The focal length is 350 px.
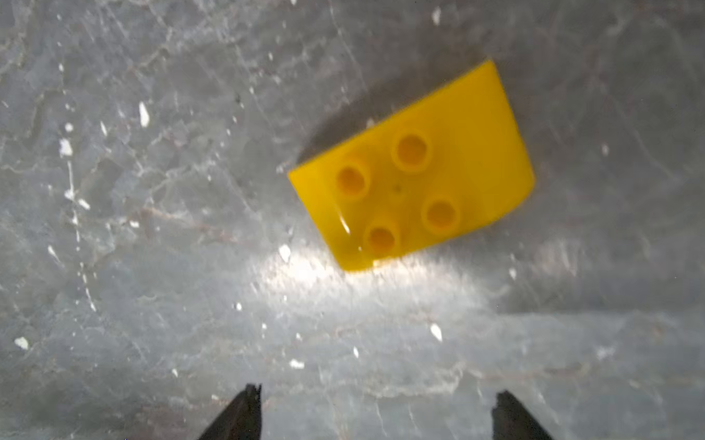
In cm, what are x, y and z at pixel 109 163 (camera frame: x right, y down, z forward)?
(-8.6, -1.9, 13.2)

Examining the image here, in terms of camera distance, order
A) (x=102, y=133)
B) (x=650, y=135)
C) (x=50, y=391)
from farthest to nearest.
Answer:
(x=50, y=391)
(x=102, y=133)
(x=650, y=135)

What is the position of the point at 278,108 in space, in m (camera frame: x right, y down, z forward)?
(-0.022, -0.031, 0.107)

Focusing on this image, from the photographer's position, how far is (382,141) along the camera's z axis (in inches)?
3.23

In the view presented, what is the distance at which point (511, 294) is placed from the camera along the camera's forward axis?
11.0 centimetres

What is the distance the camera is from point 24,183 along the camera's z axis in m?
0.147

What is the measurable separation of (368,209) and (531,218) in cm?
4.9

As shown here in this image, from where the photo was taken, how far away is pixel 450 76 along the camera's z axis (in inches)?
3.56

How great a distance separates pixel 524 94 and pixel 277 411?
15.3cm

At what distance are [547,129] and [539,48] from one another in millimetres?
19

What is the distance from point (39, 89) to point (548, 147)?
16.5cm

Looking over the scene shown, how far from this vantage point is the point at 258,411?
98 mm

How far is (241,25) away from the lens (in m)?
0.101

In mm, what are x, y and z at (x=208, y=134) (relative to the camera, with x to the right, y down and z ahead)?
(-46, -26, 117)

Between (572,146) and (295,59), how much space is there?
79 mm

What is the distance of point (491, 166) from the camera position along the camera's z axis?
80 millimetres

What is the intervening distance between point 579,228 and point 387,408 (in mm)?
98

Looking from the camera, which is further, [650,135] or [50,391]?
[50,391]

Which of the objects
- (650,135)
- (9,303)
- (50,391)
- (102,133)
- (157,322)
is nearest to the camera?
(650,135)

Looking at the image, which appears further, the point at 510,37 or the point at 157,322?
the point at 157,322

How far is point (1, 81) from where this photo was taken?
0.429ft

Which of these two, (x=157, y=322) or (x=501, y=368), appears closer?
(x=501, y=368)

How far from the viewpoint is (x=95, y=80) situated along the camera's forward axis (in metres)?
0.120
